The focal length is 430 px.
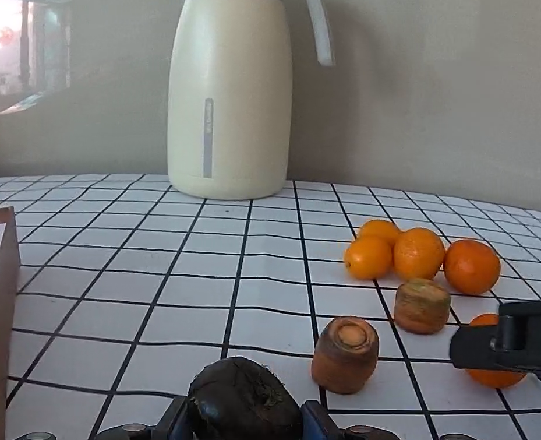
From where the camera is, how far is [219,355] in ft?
0.67

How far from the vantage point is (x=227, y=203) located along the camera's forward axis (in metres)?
0.44

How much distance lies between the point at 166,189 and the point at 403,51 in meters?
0.35

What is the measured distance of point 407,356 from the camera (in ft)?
0.70

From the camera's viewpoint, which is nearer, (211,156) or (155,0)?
(211,156)

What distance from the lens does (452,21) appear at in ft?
1.67

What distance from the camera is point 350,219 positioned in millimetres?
417

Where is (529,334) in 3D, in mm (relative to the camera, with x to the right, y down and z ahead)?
(74, 28, 104)

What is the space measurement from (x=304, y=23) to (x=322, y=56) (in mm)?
128

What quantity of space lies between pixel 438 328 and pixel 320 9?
32.5 cm

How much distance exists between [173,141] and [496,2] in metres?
0.48

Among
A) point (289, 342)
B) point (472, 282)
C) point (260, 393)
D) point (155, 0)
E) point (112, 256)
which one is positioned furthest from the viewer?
point (155, 0)

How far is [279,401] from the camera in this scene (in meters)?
0.13

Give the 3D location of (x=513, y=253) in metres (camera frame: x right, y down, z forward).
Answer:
(0.237, 0.022, 0.377)

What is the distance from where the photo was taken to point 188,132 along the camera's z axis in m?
0.42

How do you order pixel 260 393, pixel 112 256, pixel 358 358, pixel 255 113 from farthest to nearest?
pixel 255 113 > pixel 112 256 > pixel 358 358 > pixel 260 393

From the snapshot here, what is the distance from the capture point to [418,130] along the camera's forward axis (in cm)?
55.5

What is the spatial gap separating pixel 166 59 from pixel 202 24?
0.15 m

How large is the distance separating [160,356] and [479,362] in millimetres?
144

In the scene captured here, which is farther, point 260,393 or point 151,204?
point 151,204

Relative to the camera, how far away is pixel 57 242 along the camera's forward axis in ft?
1.06

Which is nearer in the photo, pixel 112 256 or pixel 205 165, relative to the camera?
pixel 112 256

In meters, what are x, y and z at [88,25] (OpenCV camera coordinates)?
(-0.239, -0.277, 0.517)
